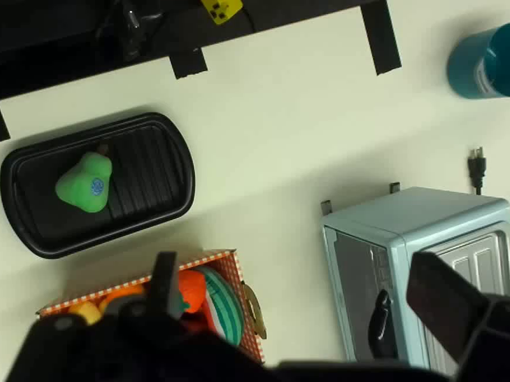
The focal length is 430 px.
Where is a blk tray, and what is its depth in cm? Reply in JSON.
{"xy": [143, 169], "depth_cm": 61.7}
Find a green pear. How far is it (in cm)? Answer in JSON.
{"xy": [84, 183], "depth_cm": 54.2}
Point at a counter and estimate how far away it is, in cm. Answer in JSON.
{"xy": [259, 146], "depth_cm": 66.3}
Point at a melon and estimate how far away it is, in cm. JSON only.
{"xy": [227, 311], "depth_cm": 55.0}
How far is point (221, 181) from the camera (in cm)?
65.9
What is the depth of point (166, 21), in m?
0.596
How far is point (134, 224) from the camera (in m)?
0.620
